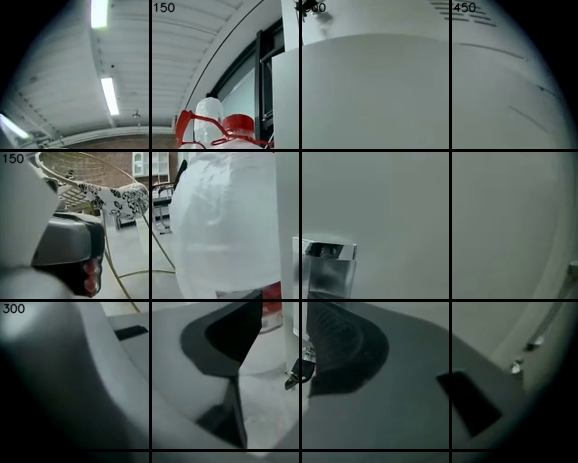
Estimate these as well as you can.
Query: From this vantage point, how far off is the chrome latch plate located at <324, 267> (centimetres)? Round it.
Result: 10
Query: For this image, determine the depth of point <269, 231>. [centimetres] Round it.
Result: 16
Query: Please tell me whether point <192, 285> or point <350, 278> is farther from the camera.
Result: point <192, 285>
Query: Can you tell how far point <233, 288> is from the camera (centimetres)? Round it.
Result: 16
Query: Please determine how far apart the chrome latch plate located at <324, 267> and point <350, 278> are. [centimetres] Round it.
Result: 2
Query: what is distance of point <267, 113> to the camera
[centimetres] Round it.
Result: 107
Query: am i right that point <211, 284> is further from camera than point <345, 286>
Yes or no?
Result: yes
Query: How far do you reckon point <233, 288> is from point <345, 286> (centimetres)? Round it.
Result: 14
